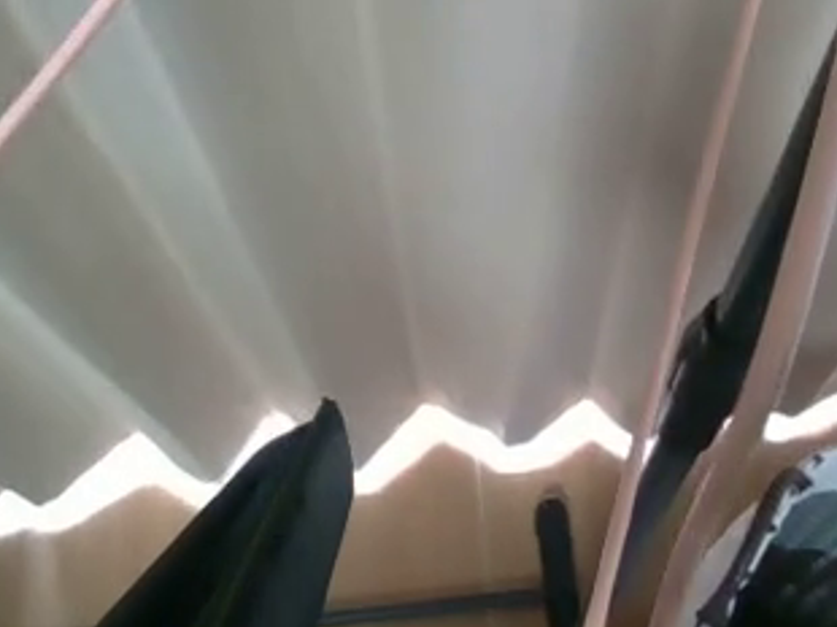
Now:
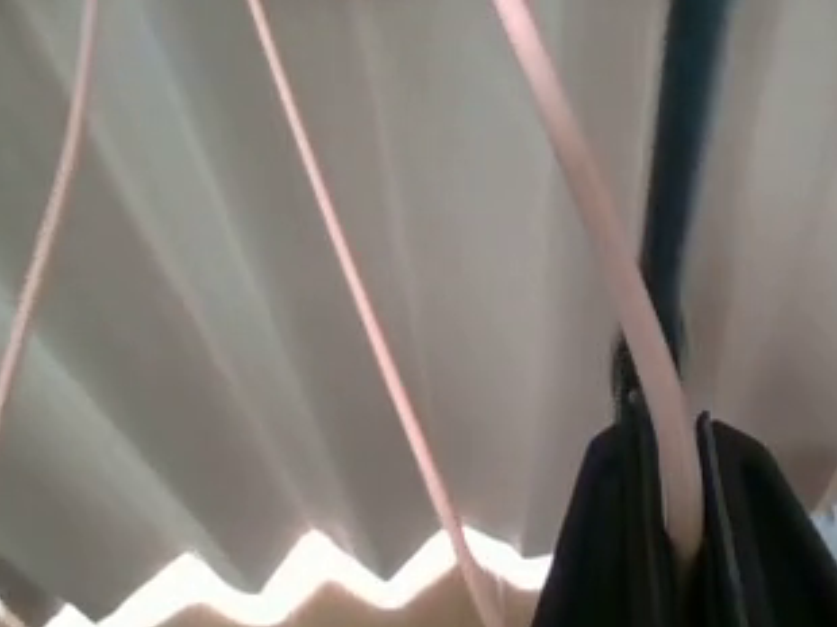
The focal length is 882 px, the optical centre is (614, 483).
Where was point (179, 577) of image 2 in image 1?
[128, 458]
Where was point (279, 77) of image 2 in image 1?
out of view
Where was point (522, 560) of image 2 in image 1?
[504, 447]
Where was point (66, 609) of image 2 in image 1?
[4, 493]
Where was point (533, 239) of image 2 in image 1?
[537, 116]
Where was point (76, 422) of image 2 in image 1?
out of view
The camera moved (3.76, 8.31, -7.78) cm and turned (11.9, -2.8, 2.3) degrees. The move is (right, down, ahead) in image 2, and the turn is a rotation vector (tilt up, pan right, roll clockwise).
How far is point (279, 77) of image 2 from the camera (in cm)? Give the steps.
Match in image 1: out of view, so can't triangulate
Depth by eye ≈ 56.0 cm
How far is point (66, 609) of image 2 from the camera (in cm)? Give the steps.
Match in image 1: (4, 493)
Lens distortion: too large to triangulate
Depth by eye ≈ 106.2 cm
